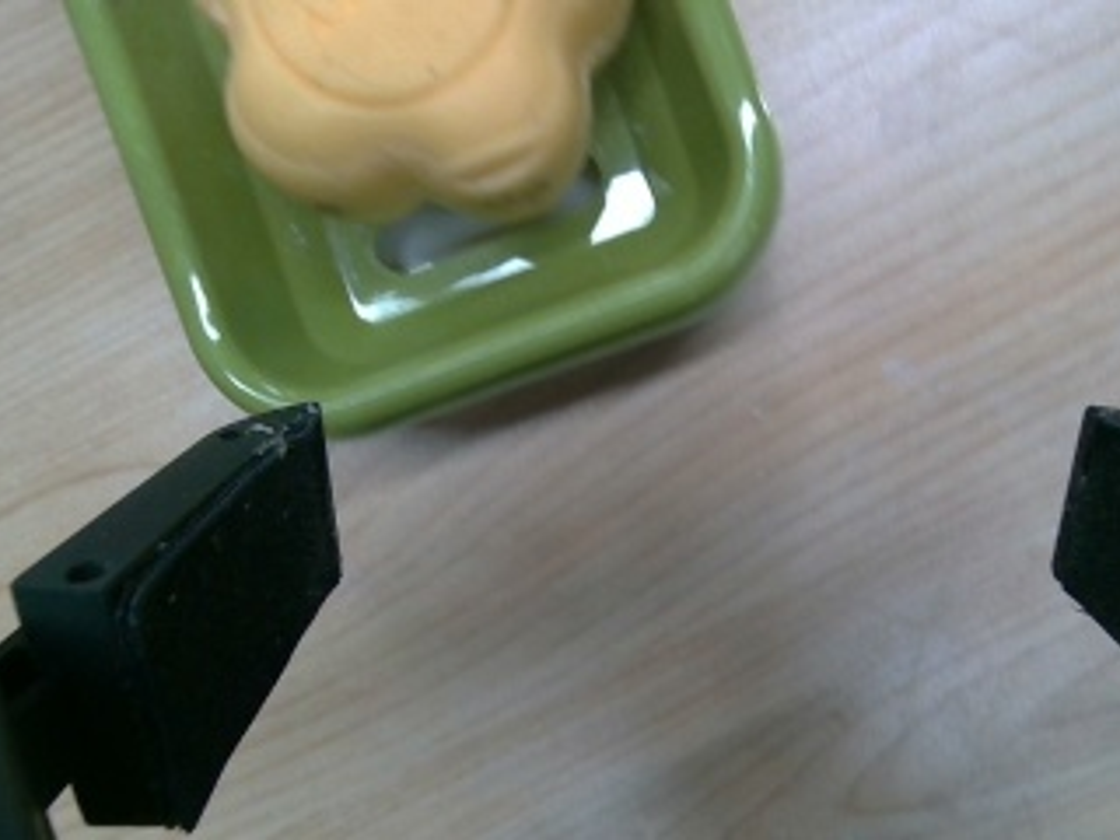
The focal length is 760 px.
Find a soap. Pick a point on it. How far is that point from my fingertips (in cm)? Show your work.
Where the fingertips would meet: pixel (684, 433), depth ~ 11.2 cm
Soap: pixel (414, 89), depth ~ 9.8 cm
Ahead = object depth - fingertip depth = 9.8 - 11.2 = -1.4 cm
Right of the fingertips ~ -3.6 cm
Down from the fingertips ~ -4.5 cm
Total distance = sqrt(ahead**2 + right**2 + down**2) = sqrt((-1.4)**2 + (-3.6)**2 + (-4.5)**2) = 5.9 cm
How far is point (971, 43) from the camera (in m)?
0.138
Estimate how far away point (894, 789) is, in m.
0.148
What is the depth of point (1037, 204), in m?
0.139
